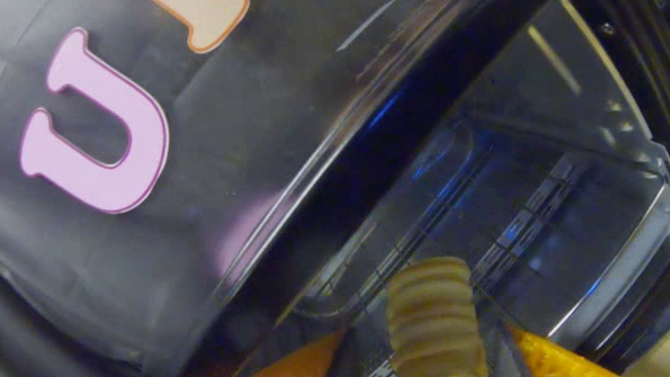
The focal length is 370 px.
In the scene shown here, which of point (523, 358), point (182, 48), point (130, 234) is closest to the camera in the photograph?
point (523, 358)

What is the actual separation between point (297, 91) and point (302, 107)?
30 mm

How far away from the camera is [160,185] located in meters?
0.592

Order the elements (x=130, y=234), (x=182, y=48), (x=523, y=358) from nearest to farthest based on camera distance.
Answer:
(x=523, y=358)
(x=182, y=48)
(x=130, y=234)

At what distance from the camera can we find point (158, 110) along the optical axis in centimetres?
54.3

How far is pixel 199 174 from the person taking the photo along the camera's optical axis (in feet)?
1.956

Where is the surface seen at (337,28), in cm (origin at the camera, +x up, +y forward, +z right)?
(28.5, 53.2, -1.0)

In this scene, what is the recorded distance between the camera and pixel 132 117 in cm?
53.9

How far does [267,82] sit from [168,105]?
0.169 metres

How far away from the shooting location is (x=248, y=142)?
1.925ft

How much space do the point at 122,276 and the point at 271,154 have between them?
0.428 meters

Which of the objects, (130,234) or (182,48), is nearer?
(182,48)

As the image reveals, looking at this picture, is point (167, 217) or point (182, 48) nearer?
point (182, 48)

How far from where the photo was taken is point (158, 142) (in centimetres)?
56.3

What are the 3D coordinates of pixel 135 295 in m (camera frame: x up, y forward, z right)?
(-0.242, 0.660, -0.432)

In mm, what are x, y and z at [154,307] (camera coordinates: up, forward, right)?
(-274, 676, -397)

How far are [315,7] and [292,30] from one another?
5.6 centimetres

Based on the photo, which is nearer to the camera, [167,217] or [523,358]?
[523,358]

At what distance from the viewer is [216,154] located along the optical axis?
587mm

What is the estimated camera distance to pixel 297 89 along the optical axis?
1.851 ft

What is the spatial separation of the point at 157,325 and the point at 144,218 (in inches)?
11.35

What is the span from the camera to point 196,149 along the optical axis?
578 mm

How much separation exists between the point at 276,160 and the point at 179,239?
0.814 feet
